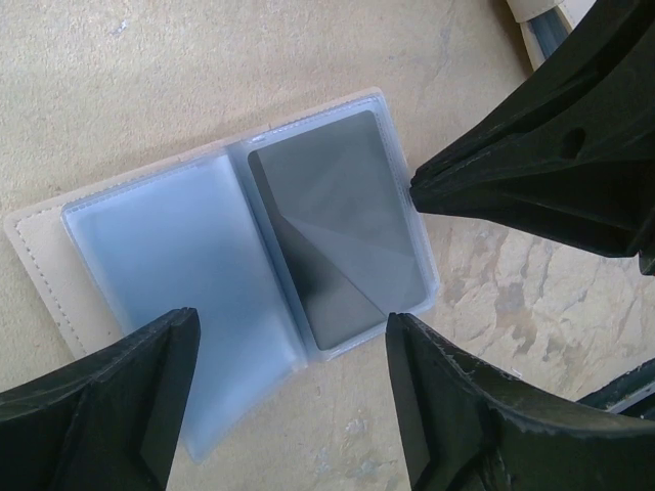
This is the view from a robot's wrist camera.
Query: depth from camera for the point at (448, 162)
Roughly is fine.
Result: approximately 0.17 meters
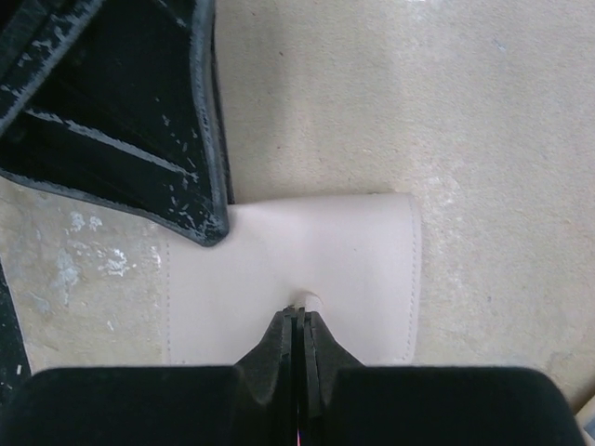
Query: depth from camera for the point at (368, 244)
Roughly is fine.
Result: approximately 0.17 meters
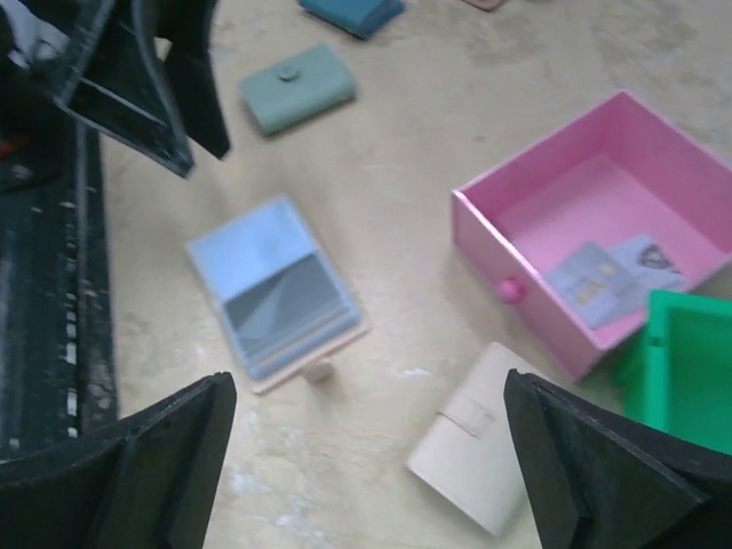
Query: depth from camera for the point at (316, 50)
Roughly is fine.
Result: approximately 0.53 meters
